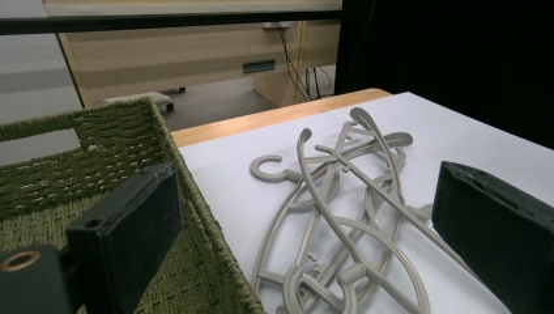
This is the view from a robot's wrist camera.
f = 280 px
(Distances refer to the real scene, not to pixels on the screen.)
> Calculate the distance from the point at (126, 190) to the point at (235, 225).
Roughly 268 millimeters.
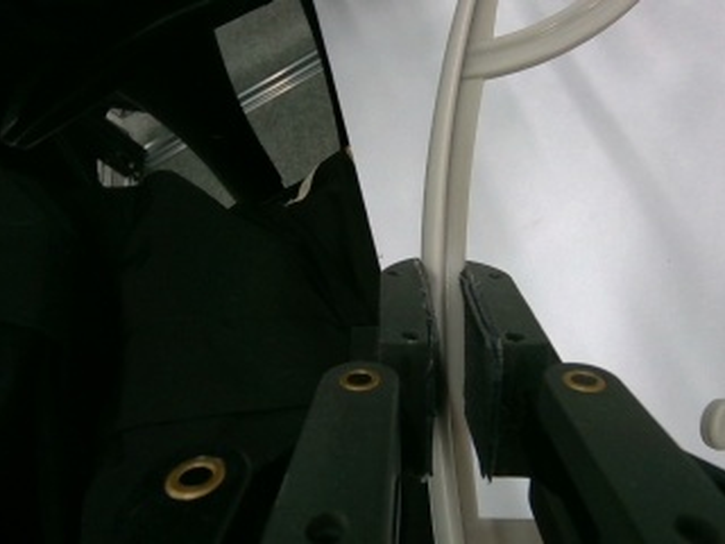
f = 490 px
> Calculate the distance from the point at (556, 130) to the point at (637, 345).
Roughly 104 millimeters.
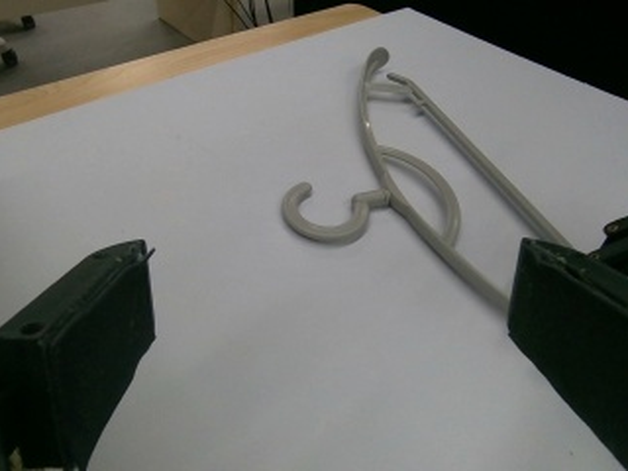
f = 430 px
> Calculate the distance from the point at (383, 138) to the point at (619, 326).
Roughly 347 millimeters.
